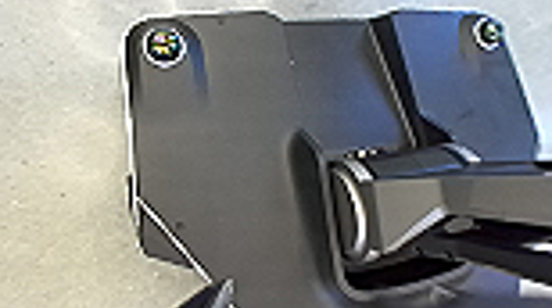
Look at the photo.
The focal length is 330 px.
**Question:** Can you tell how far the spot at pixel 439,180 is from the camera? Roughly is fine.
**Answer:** It's roughly 29 centimeters from the lens.

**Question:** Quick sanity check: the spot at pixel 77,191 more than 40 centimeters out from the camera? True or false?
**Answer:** True

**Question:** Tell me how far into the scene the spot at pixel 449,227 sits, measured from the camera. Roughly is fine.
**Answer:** Roughly 30 centimeters from the viewpoint.

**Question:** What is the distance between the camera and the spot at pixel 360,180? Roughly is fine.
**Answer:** The depth is 35 centimeters.

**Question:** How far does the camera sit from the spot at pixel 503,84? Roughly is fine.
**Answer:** It's 56 centimeters away.

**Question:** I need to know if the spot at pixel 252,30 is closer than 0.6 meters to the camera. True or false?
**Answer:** True

